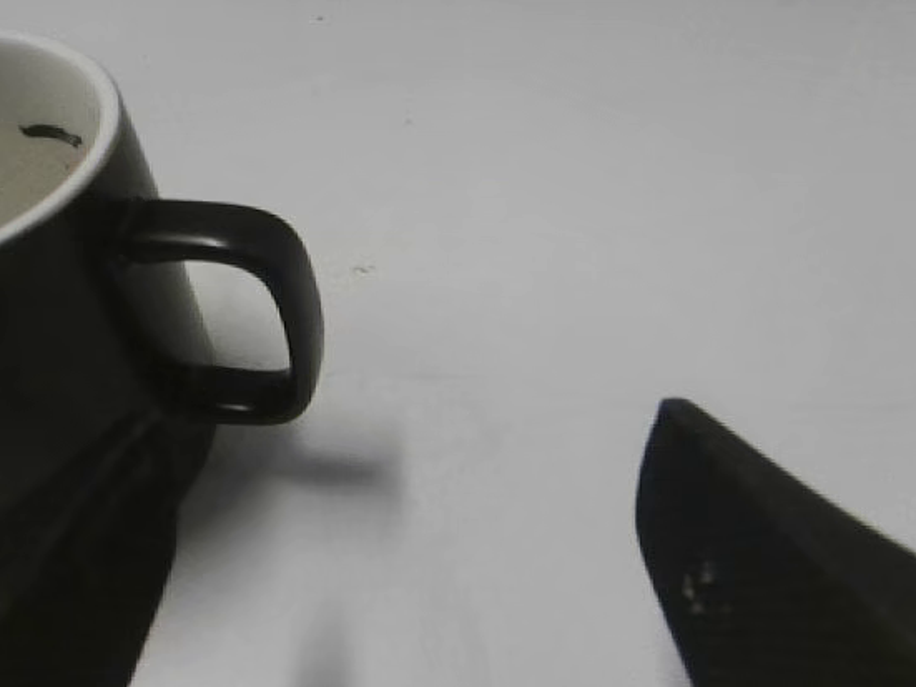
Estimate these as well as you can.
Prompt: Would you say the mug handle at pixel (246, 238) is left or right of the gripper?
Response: Left, that's it.

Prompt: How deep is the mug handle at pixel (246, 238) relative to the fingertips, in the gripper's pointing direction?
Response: About 3.6 cm.

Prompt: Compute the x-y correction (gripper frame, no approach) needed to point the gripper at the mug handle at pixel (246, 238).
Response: It's 2.8 cm to the left and 2.5 cm up in the gripper's frame.

